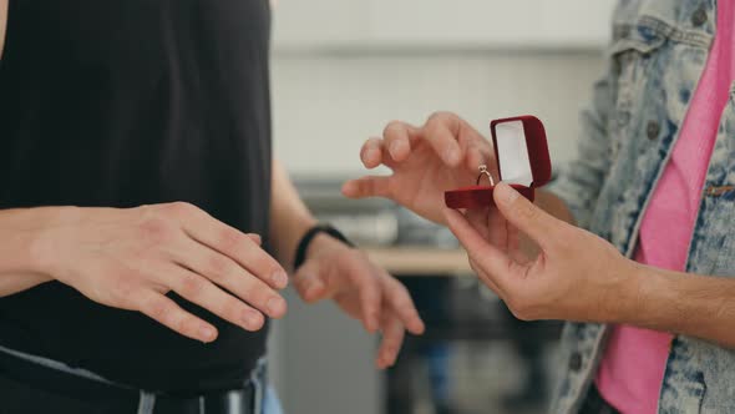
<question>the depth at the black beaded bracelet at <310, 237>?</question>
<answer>51.7 inches</answer>
